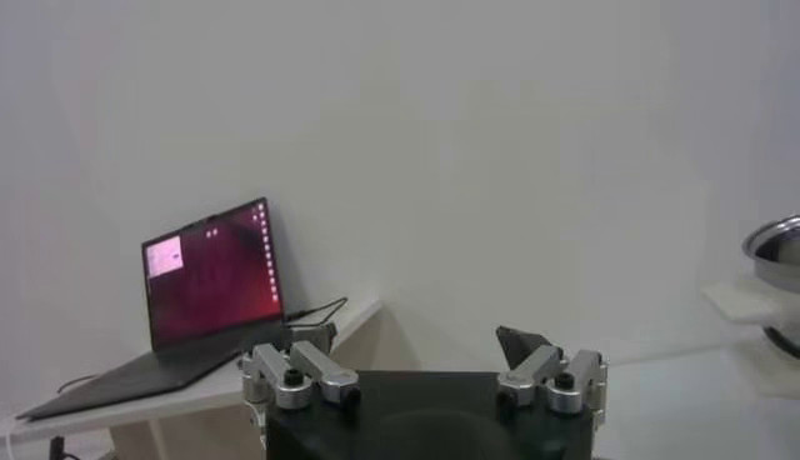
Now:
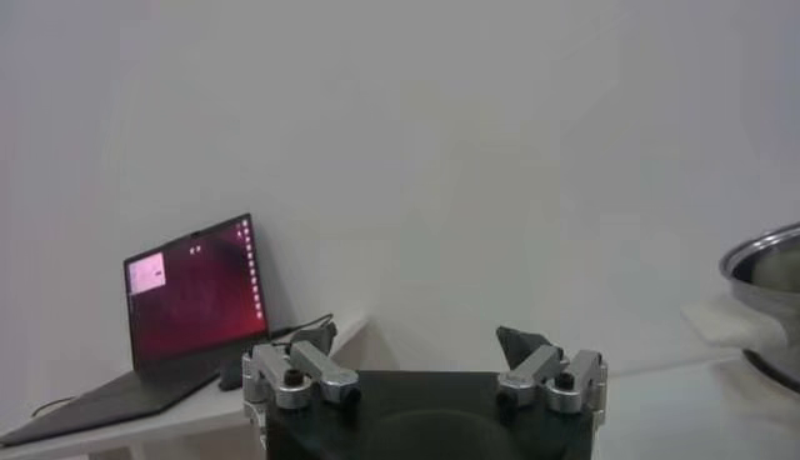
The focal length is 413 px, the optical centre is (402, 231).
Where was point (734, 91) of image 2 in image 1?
[761, 72]
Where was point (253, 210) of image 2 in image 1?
[268, 194]
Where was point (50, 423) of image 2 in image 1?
[73, 399]
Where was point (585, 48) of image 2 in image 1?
[606, 28]
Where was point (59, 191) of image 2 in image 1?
[79, 176]
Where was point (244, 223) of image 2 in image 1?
[260, 207]
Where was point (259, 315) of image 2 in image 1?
[275, 298]
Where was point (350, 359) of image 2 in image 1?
[364, 343]
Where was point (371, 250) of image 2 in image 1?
[386, 234]
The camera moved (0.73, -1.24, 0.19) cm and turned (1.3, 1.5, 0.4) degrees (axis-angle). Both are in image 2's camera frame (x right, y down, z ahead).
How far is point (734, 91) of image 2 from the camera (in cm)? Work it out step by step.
Match in image 1: (761, 72)
Lens distortion: small
With the camera's turn undone = (761, 72) rotated by (-1.3, -1.5, -0.4) degrees = (739, 84)
Parallax in y = 84 - 91 = -7 px, too small to triangulate
Estimated depth ≈ 56.7 cm
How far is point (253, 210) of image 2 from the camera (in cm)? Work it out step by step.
Match in image 1: (268, 194)
Lens distortion: small
With the camera's turn undone = (268, 194) rotated by (-1.3, -1.5, -0.4) degrees = (256, 204)
Parallax in y = 204 - 210 = -6 px, too small to triangulate
Estimated depth ≈ 84.1 cm
